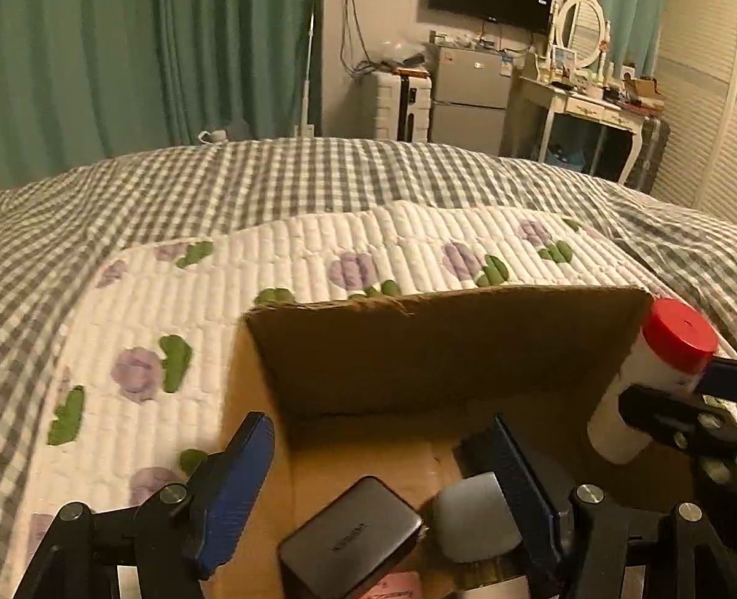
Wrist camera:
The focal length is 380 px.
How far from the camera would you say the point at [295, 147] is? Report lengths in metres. The depth is 0.487 m.
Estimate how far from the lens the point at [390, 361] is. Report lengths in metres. Looks like 0.196 m.
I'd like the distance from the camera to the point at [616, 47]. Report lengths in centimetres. 166.8 cm or so.
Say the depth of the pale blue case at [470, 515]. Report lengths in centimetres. The camera is 17.6 cm from the pale blue case at [470, 515].
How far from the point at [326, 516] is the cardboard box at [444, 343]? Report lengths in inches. Close to 4.2 in.
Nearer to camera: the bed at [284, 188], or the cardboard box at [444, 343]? The cardboard box is closest.
